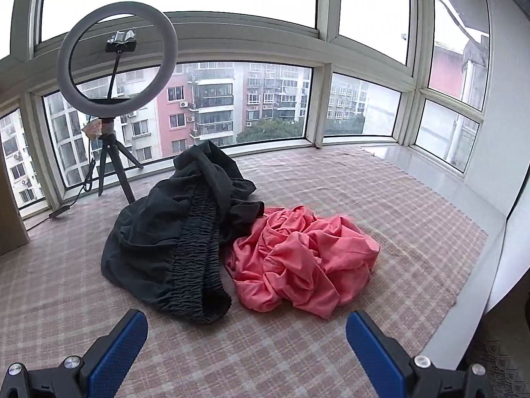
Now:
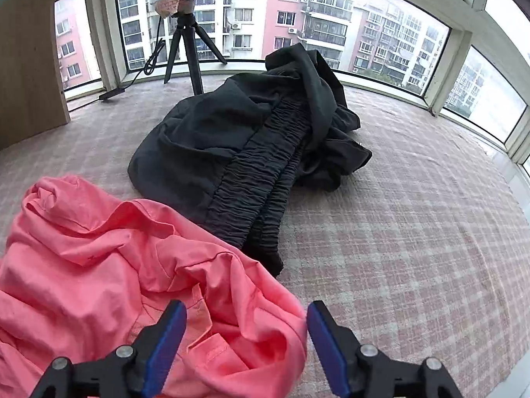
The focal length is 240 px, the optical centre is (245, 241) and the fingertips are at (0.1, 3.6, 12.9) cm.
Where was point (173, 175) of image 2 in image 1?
[139, 266]
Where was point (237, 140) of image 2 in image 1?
[176, 231]
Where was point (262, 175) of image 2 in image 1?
[199, 248]
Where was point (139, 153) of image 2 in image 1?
[106, 257]
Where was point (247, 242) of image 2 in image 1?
[204, 290]
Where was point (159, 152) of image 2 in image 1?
[122, 253]
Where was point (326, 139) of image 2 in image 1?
[229, 209]
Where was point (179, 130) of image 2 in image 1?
[133, 234]
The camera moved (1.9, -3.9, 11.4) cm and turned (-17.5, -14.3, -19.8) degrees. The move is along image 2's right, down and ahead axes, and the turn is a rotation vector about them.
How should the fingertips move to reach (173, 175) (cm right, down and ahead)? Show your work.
Same point in image 1: (139, 266)
Lens distortion: too large to triangulate
Depth by eye ~ 25.2 cm
Right of the camera ~ -8.0 cm
Down from the camera ~ -7.4 cm
From the fingertips = (right, down, depth) - fingertips = (-8.0, -7.4, 25.2) - (0.1, 3.6, 12.9) = (-8.1, -11.0, 12.3) cm
Between the fingers? no
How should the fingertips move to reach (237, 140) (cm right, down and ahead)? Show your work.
Same point in image 1: (176, 231)
Lens distortion: too large to triangulate
Depth by eye ~ 22.9 cm
Right of the camera ~ -0.8 cm
Down from the camera ~ -10.3 cm
From the fingertips = (right, down, depth) - fingertips = (-0.8, -10.3, 22.9) - (0.1, 3.6, 12.9) = (-0.9, -13.9, 10.0) cm
Between the fingers? no
